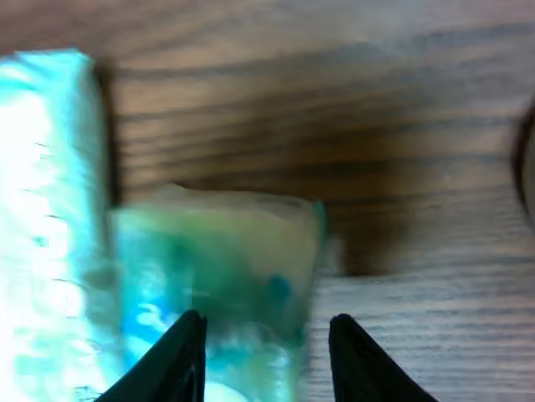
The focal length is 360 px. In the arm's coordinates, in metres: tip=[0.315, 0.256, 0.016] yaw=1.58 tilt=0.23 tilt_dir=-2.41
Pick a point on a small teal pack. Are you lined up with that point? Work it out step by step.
Small teal pack: pixel (220, 280)
Where the gripper would land: (276, 332)
Gap right in the image: about -0.015 m
Gap up in the image: about 0.015 m
Image right, in the arm's axes = (cos(yaw), sin(yaw)) = (cos(1.58), sin(1.58)) = (-0.009, 1.000)
Image up, in the arm's axes = (-sin(yaw), cos(yaw)) = (-1.000, -0.009)
Move = gap right * image right + gap up * image up = -0.015 * (-0.009, 1.000) + 0.015 * (-1.000, -0.009) = (-0.015, -0.015) m
New position = tip + move = (0.315, 0.256) + (-0.015, -0.015) = (0.300, 0.241) m
Length of the move = sqrt((-0.015)^2 + (-0.015)^2) = 0.021 m
Lined up (within 0.02 m)? 0.021 >= 0.02, so no
